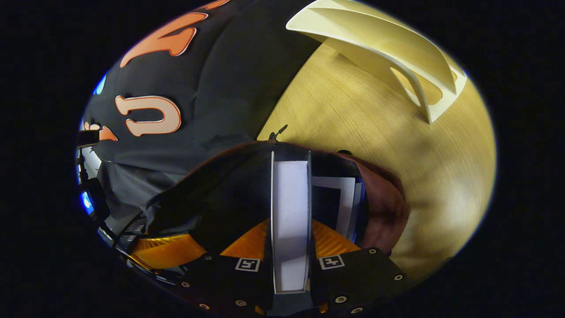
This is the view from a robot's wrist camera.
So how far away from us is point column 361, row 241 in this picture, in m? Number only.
0.152
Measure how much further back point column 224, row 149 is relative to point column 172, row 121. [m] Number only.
0.281
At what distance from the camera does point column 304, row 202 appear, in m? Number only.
0.122
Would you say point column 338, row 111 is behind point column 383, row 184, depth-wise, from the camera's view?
yes
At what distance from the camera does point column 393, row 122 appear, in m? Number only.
0.164
